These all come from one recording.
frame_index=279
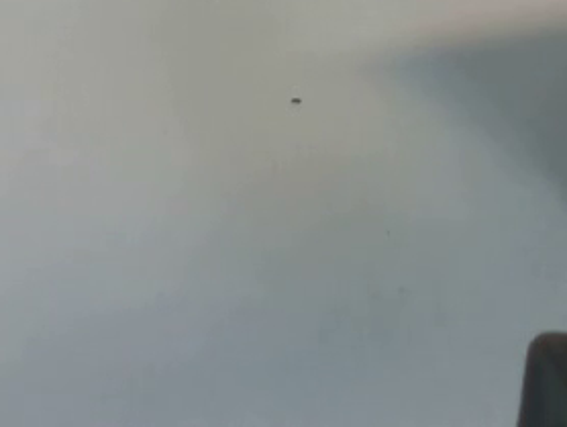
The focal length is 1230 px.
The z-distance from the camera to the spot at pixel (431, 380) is 317mm.
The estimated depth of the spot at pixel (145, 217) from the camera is 370mm.
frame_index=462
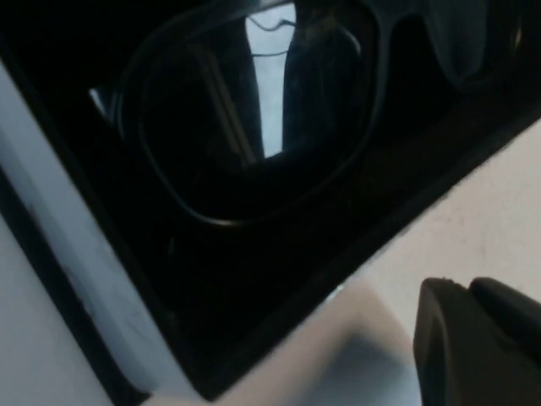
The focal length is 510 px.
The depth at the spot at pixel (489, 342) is 76mm.
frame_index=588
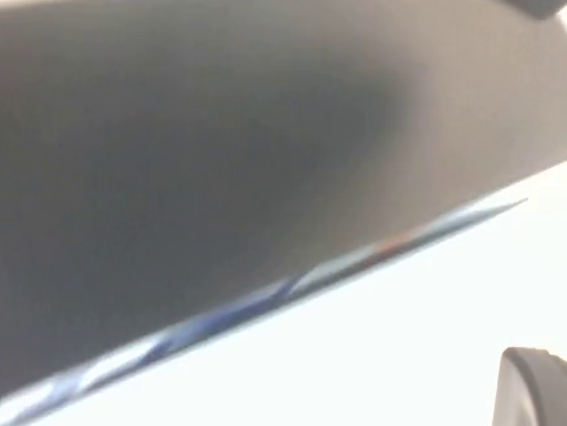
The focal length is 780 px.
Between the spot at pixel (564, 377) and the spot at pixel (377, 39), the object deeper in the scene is the spot at pixel (377, 39).
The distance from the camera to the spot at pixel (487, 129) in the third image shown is 235mm.
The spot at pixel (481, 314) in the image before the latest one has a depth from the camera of 88mm.
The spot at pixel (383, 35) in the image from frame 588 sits 238mm from the camera.
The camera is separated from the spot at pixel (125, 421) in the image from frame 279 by 314mm.
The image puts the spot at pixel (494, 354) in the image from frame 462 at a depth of 71mm.
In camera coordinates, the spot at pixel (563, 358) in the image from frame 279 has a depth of 106mm.
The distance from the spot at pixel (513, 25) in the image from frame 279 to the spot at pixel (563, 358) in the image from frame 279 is 332mm.
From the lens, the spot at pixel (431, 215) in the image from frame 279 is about 361mm away.
